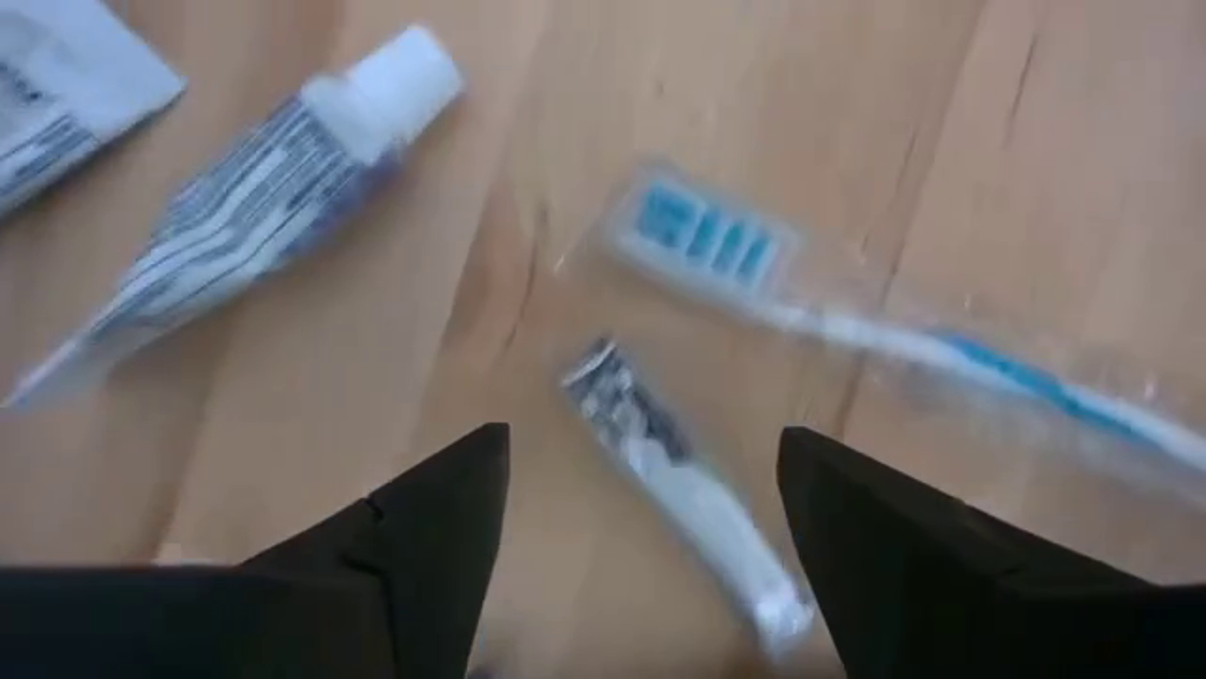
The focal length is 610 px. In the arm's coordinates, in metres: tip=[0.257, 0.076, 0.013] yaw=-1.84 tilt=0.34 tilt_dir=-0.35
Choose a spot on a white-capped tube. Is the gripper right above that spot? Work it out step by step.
White-capped tube: at (264, 180)
Spot straight below the gripper: (648, 434)
Error right in the image ≈ -0.072 m
Error up in the image ≈ 0.049 m
Image right, in the arm's axes = (cos(yaw), sin(yaw)) = (cos(-1.84), sin(-1.84)) = (-0.266, -0.964)
Image up, in the arm's axes = (-sin(yaw), cos(yaw)) = (0.964, -0.266)
Move = error right * image right + error up * image up = -0.072 * (-0.266, -0.964) + 0.049 * (0.964, -0.266) = (0.066, 0.056) m
Target = tip + move = (0.257, 0.076) + (0.066, 0.056) = (0.323, 0.132) m
Distance to move = sqrt(0.066^2 + 0.056^2) = 0.087 m
Lined up (within 0.02 m)? 0.087 >= 0.02, so no
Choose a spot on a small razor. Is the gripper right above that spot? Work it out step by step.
Small razor: at (671, 478)
Spot straight below the gripper: (648, 434)
Error right in the image ≈ 0.005 m
Error up in the image ≈ -0.009 m
Image right, in the arm's axes = (cos(yaw), sin(yaw)) = (cos(-1.84), sin(-1.84)) = (-0.266, -0.964)
Image up, in the arm's axes = (-sin(yaw), cos(yaw)) = (0.964, -0.266)
Move = error right * image right + error up * image up = 0.005 * (-0.266, -0.964) + (-0.009) * (0.964, -0.266) = (-0.010, -0.002) m
Target = tip + move = (0.257, 0.076) + (-0.010, -0.002) = (0.247, 0.074) m
Distance to move = sqrt((-0.010)^2 + (-0.002)^2) = 0.010 m
Lined up (within 0.02 m)? 0.010 < 0.02, so yes
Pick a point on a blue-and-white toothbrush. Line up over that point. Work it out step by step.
Blue-and-white toothbrush: at (886, 331)
Spot straight below the gripper: (648, 434)
Error right in the image ≈ 0.055 m
Error up in the image ≈ 0.020 m
Image right, in the arm's axes = (cos(yaw), sin(yaw)) = (cos(-1.84), sin(-1.84)) = (-0.266, -0.964)
Image up, in the arm's axes = (-sin(yaw), cos(yaw)) = (0.964, -0.266)
Move = error right * image right + error up * image up = 0.055 * (-0.266, -0.964) + 0.020 * (0.964, -0.266) = (0.005, -0.058) m
Target = tip + move = (0.257, 0.076) + (0.005, -0.058) = (0.262, 0.018) m
Distance to move = sqrt(0.005^2 + (-0.058)^2) = 0.058 m
Lined up before the move (within 0.02 m)? 0.058 >= 0.02, so no
